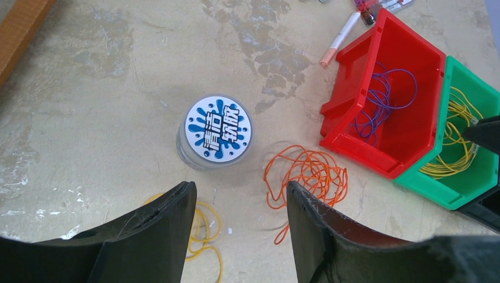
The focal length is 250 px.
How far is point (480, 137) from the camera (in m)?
0.27
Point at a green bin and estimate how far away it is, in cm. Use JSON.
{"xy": [452, 191], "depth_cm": 34.8}
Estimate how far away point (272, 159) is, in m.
0.29
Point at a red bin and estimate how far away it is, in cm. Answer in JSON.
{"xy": [390, 45], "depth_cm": 34.3}
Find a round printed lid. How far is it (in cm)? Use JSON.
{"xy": [217, 126], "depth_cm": 22.1}
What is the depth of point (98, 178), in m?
0.24
